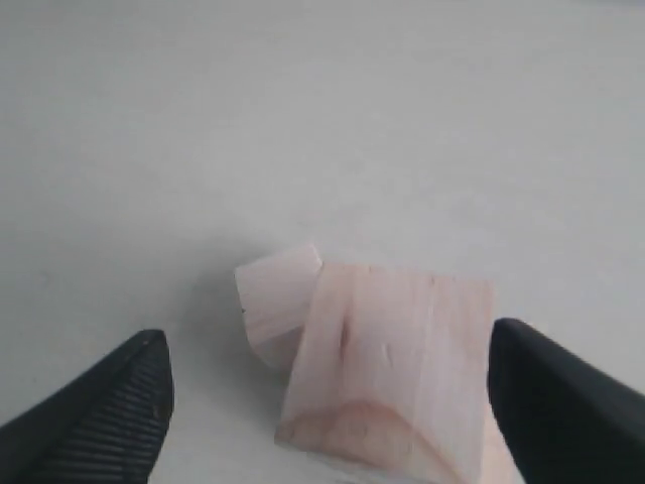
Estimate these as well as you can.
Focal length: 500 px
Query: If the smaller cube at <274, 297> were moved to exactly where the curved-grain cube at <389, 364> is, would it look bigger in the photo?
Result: yes
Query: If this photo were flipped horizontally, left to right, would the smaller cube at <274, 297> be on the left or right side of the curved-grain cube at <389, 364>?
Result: right
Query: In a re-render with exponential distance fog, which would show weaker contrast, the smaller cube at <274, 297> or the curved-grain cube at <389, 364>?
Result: the smaller cube
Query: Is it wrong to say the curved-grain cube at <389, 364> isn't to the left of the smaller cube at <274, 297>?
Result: no
